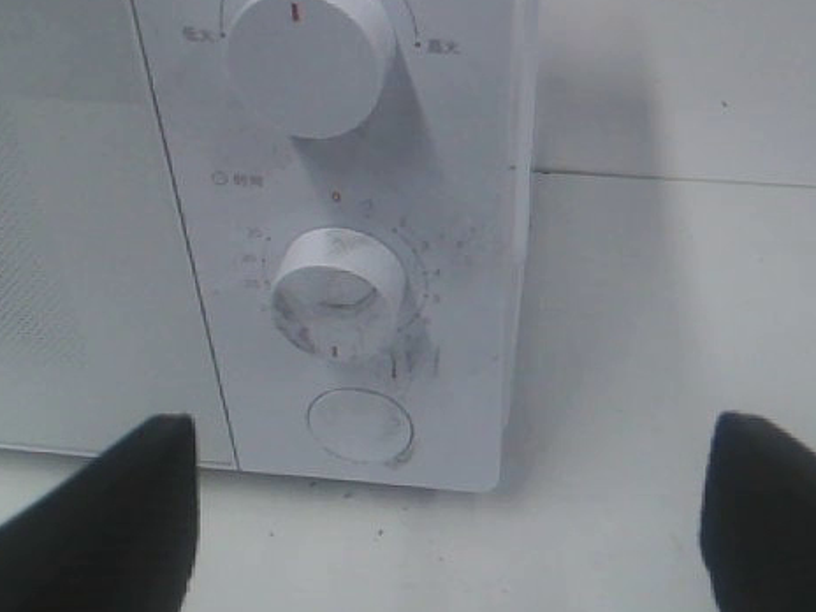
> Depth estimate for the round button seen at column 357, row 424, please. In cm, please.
29.3 cm.
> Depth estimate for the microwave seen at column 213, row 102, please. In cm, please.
22.8 cm.
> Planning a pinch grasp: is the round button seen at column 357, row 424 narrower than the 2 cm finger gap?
No.
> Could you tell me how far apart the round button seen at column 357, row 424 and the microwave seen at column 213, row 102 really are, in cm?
approx 12.0 cm
